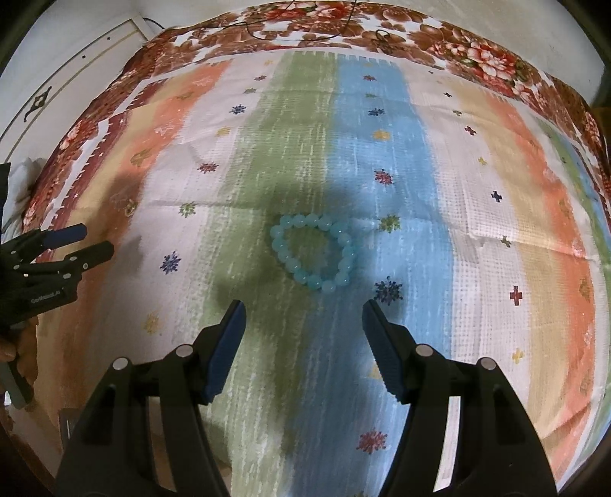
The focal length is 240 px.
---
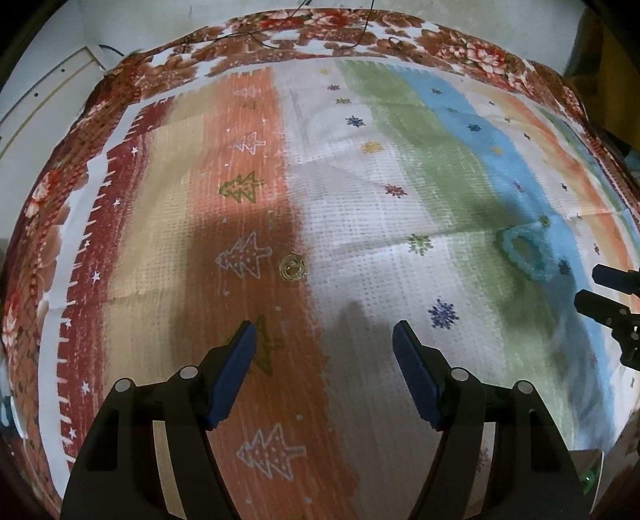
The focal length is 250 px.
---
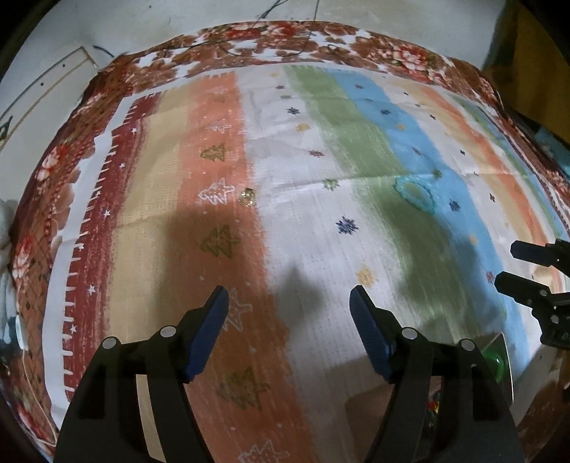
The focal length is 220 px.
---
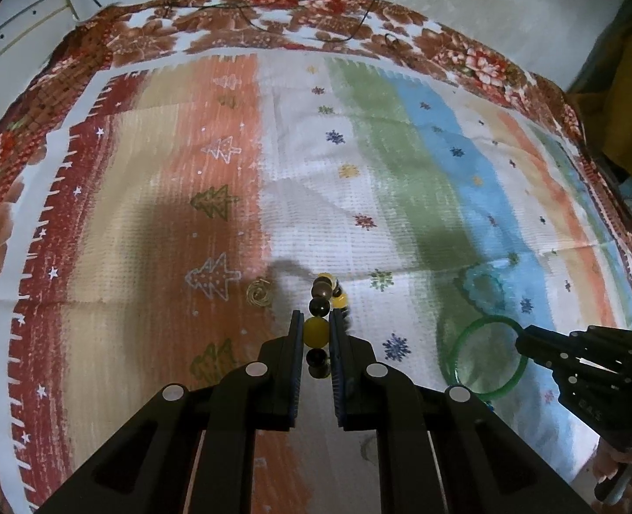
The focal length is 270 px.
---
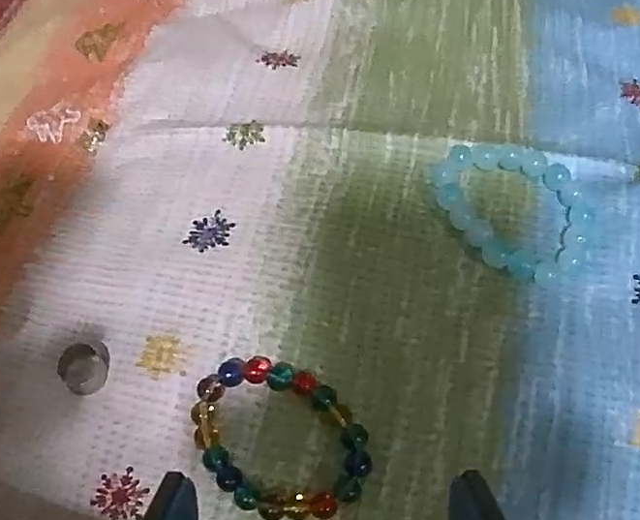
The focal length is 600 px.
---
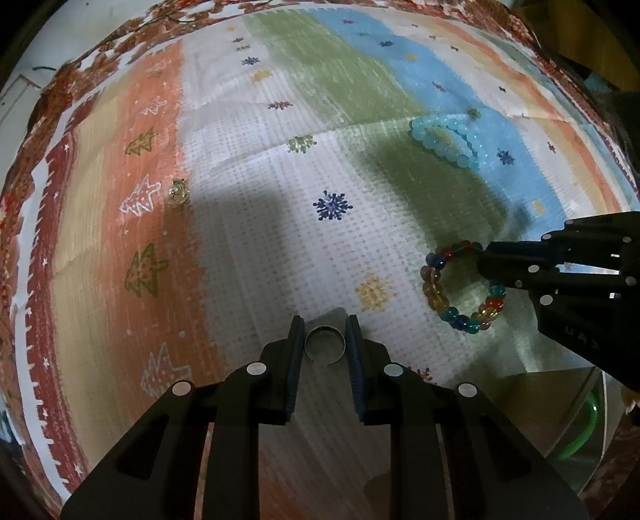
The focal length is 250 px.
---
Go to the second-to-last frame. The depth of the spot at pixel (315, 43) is 322 millimetres.
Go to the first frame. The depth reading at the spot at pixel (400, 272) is 179 millimetres.
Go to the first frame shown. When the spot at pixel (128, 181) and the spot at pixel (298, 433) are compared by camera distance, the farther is the spot at pixel (128, 181).
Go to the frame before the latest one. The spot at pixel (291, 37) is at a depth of 328 millimetres.
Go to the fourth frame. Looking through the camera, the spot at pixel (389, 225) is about 250 millimetres away.
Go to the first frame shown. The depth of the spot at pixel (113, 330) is 164 millimetres.
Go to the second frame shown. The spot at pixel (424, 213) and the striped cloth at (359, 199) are 58 millimetres apart.
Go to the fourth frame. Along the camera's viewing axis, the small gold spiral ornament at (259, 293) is 196 millimetres out.
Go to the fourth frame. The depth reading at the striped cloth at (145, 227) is 198 millimetres.
